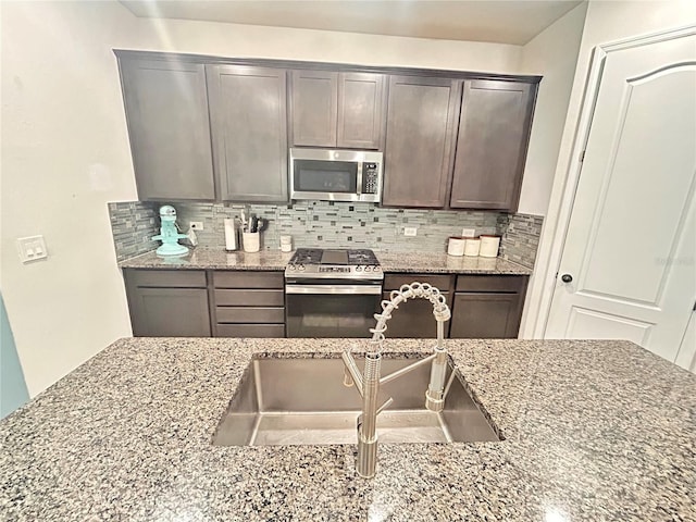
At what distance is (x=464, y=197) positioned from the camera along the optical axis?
2.49 metres

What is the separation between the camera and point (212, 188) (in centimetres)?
236

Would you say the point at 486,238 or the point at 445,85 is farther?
the point at 486,238

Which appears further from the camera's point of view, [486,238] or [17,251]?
[486,238]

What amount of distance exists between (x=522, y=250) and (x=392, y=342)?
1817 mm

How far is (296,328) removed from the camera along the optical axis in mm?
2336

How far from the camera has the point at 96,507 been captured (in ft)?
1.75

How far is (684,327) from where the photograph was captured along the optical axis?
162 centimetres

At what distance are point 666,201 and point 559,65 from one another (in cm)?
119

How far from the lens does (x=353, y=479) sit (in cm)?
60

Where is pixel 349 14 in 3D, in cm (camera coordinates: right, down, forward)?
(1, -178, 213)

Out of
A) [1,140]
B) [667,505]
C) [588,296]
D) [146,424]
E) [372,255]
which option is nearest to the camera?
[667,505]

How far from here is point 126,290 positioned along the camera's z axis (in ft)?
7.34

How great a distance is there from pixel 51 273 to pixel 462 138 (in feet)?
9.38

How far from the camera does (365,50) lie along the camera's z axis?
2.45 m

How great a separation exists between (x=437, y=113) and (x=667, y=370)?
2.06 metres

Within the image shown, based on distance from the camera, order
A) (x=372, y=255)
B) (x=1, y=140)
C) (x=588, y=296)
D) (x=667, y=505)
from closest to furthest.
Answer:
(x=667, y=505)
(x=1, y=140)
(x=588, y=296)
(x=372, y=255)

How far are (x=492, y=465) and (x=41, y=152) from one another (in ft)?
7.66

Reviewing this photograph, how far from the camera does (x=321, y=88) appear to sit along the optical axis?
2.23m

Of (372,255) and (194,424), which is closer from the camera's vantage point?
(194,424)

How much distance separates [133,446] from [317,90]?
7.65 feet

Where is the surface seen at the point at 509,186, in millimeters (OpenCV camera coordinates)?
(1352, -624, 2469)

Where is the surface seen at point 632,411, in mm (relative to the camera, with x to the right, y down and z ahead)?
(787, 417, 815)
